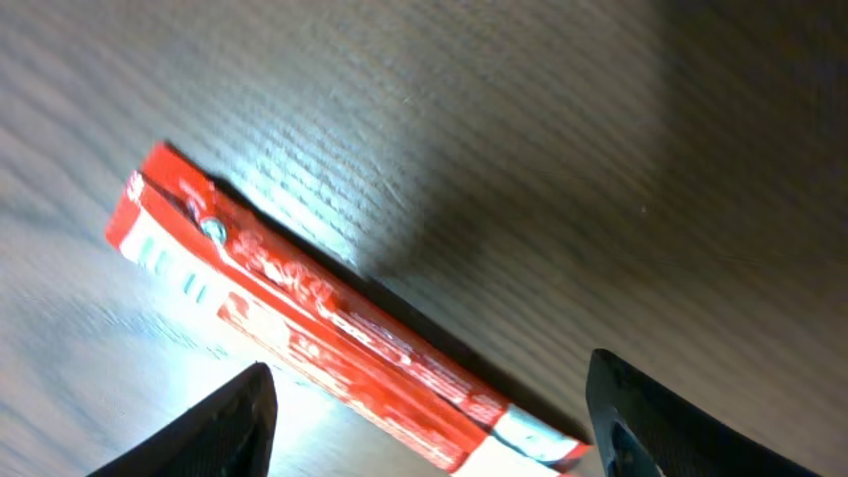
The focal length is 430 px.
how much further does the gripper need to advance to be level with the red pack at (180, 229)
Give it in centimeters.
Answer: 4.1 cm
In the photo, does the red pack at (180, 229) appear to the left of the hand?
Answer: Yep
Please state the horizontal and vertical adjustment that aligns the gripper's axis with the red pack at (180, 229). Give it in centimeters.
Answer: Left: 6.9 cm, up: 2.2 cm
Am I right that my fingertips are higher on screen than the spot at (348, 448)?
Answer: Yep
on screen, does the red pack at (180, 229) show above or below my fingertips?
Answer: Above
